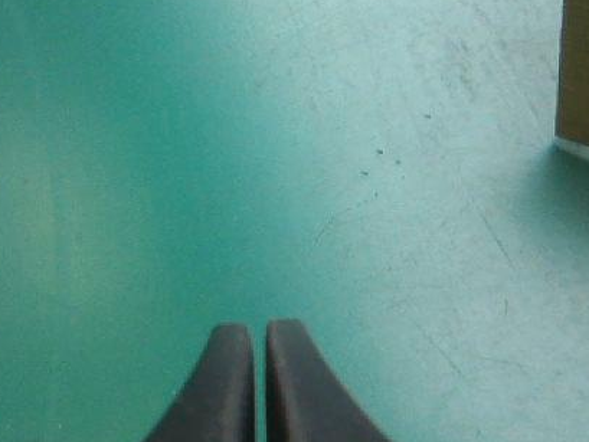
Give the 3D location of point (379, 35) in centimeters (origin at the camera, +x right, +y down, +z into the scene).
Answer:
(4.6, -10.1, 38.4)

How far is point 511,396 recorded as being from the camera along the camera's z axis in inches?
12.13

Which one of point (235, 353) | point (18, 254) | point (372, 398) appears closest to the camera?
point (235, 353)

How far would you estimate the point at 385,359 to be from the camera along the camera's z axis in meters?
0.322

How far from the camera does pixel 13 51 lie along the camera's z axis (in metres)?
0.426

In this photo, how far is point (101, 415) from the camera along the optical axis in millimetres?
335

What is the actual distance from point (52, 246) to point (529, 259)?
0.777ft

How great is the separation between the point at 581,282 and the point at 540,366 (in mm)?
41

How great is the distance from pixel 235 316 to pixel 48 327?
97mm

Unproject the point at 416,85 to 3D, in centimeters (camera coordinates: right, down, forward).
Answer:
(6.3, -7.0, 36.9)

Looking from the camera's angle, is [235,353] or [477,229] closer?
[235,353]

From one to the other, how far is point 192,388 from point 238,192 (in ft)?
0.898

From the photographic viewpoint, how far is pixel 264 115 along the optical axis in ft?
1.242

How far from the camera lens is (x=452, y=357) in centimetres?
31.7

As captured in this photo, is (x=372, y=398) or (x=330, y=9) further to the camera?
(x=330, y=9)

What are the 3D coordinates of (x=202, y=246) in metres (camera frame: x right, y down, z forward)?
(-0.047, 0.013, 0.357)

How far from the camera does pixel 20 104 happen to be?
16.16 inches

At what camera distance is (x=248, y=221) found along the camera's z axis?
0.358 m

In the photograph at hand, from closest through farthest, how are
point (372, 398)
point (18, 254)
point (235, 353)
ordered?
point (235, 353) < point (372, 398) < point (18, 254)

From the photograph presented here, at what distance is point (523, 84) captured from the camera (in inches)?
14.13

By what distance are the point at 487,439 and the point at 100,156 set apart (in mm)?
240

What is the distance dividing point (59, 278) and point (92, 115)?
3.79 inches

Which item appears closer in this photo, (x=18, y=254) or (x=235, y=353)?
(x=235, y=353)
